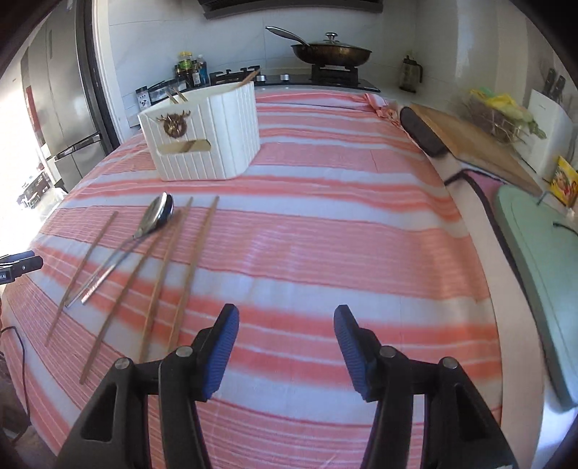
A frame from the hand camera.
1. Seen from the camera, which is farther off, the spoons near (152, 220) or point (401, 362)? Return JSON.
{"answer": "spoons near (152, 220)"}
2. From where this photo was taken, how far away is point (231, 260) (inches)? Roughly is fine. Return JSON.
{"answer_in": 8}
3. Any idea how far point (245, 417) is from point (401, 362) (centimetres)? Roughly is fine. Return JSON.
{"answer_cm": 11}
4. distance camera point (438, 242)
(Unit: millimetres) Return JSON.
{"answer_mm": 196}
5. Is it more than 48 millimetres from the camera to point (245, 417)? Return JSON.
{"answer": true}
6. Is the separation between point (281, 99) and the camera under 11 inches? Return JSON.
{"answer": false}
